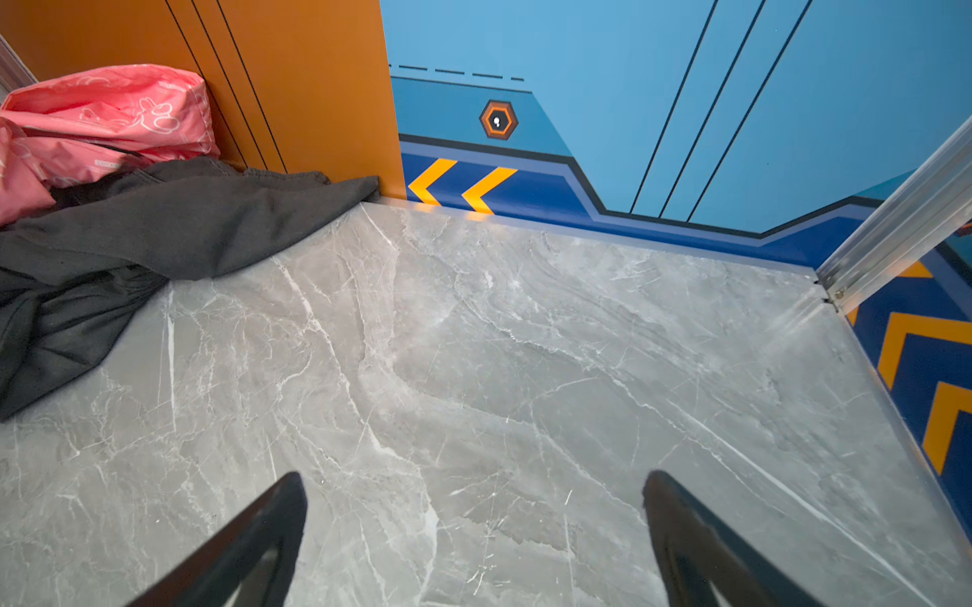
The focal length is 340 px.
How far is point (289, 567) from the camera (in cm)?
8.6
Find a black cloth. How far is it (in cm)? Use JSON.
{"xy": [180, 220], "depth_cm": 36.2}
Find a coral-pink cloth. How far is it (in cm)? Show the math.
Position in the image: (133, 108)
Edges: (77, 74), (108, 173)
Size in the image = sqrt((108 - 77)**2 + (173 - 74)**2) = 104 px
True size ~ 12.7 cm
Depth = focal length * true size / size in the image = 340 * 12.7 / 104 = 41.5 cm
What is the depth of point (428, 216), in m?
0.472
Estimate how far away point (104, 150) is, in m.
0.408
